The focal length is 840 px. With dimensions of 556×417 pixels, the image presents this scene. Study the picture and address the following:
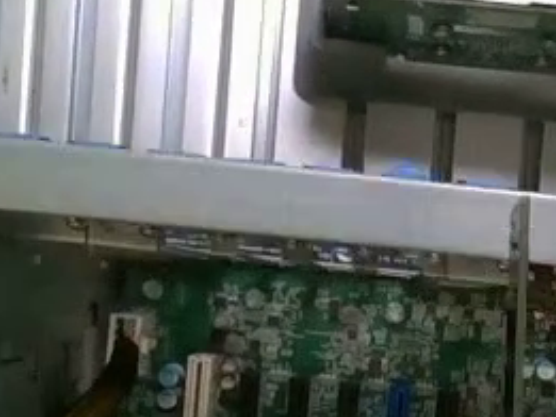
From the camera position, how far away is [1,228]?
26.0 centimetres

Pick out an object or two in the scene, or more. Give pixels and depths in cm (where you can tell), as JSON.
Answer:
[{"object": "ram", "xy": [518, 371]}, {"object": "green card", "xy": [550, 28], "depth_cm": 30.4}]

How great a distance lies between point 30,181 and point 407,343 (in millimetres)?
185

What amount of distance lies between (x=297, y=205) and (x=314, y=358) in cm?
16.0

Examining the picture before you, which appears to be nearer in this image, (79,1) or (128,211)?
(128,211)

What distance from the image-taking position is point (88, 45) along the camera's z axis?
39.3cm

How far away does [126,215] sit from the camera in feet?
0.682

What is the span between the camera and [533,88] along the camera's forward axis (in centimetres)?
36.4

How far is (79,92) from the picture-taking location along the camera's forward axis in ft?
1.284

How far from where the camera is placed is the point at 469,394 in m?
0.341

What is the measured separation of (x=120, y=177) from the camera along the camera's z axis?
209mm

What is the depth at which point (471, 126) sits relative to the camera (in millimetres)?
374

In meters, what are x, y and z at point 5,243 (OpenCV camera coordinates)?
(-0.079, 0.012, 0.267)

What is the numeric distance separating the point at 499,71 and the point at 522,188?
5.2 cm

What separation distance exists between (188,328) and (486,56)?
0.542ft

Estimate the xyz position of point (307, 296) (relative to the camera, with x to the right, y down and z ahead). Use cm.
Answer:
(1.3, 3.7, 35.3)

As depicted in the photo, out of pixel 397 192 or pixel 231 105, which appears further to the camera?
pixel 231 105

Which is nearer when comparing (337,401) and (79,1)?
(337,401)
